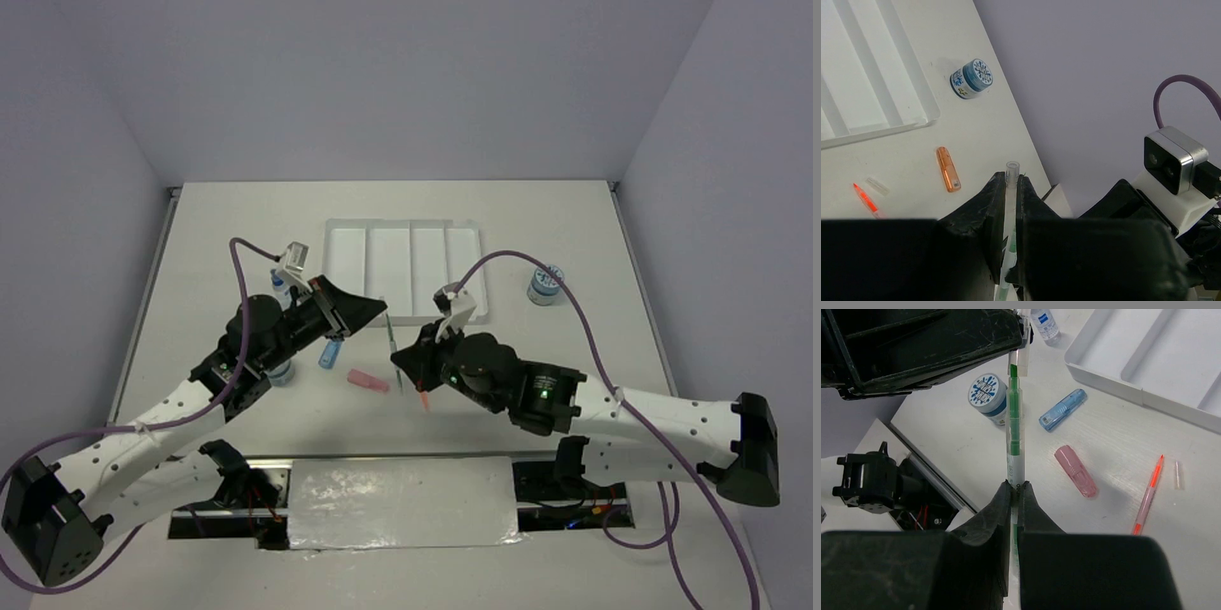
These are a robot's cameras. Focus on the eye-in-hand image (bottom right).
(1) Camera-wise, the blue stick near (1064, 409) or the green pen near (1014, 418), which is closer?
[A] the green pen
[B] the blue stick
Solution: [A]
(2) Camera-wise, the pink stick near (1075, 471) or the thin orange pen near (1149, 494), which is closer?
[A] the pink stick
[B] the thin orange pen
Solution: [B]
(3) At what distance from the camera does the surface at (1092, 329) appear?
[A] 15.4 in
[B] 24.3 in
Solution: [A]
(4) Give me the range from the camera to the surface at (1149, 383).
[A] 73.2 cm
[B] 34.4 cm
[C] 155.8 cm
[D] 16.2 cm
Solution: [B]
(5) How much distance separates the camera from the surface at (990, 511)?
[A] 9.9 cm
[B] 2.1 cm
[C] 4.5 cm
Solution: [A]
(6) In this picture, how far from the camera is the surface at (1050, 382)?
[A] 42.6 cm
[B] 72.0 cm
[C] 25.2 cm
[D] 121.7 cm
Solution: [A]
